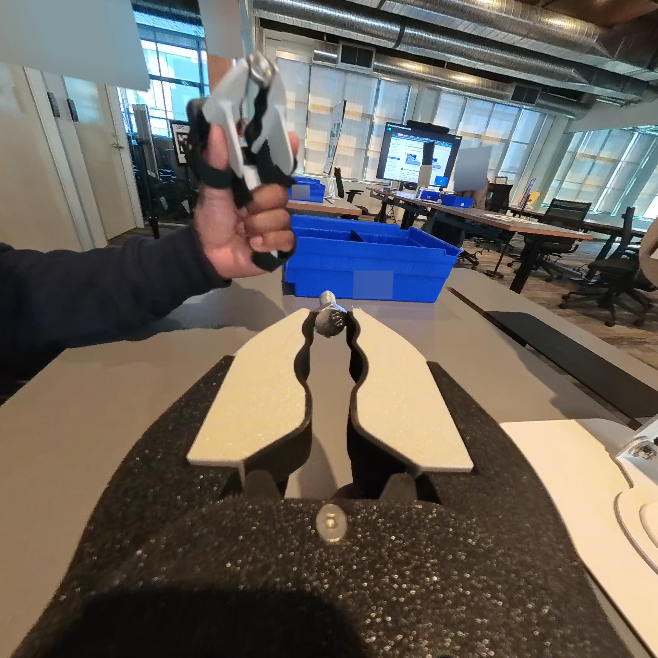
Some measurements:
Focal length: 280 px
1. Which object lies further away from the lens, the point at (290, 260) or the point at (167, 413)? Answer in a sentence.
Of the point at (290, 260) and the point at (167, 413), the more distant from the viewpoint is the point at (290, 260).
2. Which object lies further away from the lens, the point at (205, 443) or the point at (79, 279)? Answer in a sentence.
Of the point at (205, 443) and the point at (79, 279), the more distant from the viewpoint is the point at (79, 279).
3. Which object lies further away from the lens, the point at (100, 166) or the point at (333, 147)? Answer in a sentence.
Of the point at (100, 166) and the point at (333, 147), the more distant from the viewpoint is the point at (100, 166).
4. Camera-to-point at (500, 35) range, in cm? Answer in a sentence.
From where the picture was taken, the point at (500, 35) is about 378.0 centimetres away.
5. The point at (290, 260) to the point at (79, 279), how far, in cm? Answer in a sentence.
Between the point at (290, 260) and the point at (79, 279), the distance is 25.2 centimetres.
